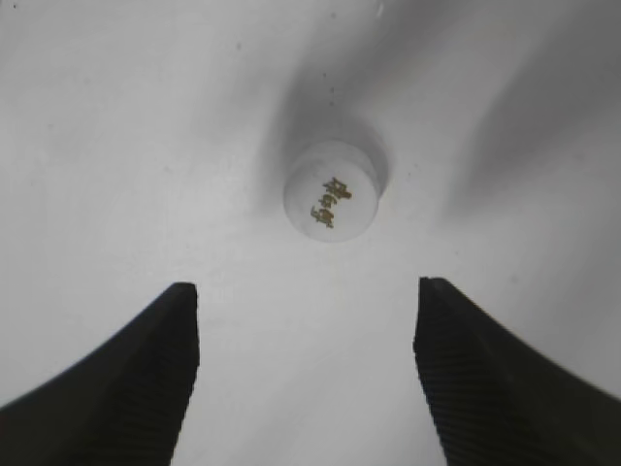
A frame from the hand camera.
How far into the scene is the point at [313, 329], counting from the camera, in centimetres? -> 15.4
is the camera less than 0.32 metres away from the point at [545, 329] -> yes
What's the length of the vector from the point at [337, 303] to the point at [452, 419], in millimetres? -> 57
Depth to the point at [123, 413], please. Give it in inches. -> 3.0
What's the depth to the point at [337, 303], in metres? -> 0.148
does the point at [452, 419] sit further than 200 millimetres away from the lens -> no
